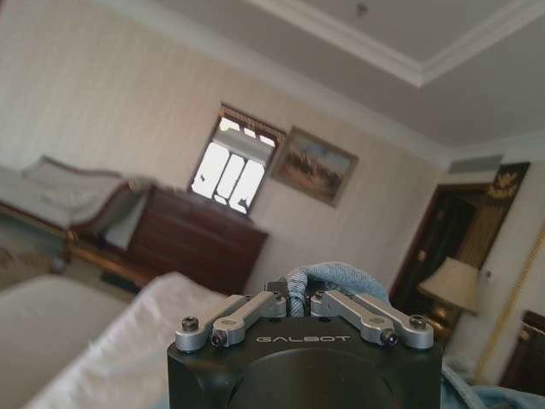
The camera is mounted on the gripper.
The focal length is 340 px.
What distance separates the surface at <326, 246> from the camera?
[a] 552 cm
[b] 371 cm
Answer: [b] 371 cm
From where this photo was taken, how far away is the surface at <170, 46>?
[a] 162 cm
[b] 347 cm
Answer: [b] 347 cm
How far back from the lens is the surface at <342, 37>?
[a] 541 cm
[b] 378 cm
[c] 773 cm
[d] 265 cm
Answer: [d] 265 cm
Range to the surface at <227, 79>?
[a] 761 cm
[b] 1635 cm
[c] 354 cm
[d] 165 cm
Answer: [c] 354 cm
Of the surface at <45, 119> and the surface at <451, 285>, which is a longer way from the camera?
[a] the surface at <451, 285>
[b] the surface at <45, 119>
Answer: [b] the surface at <45, 119>
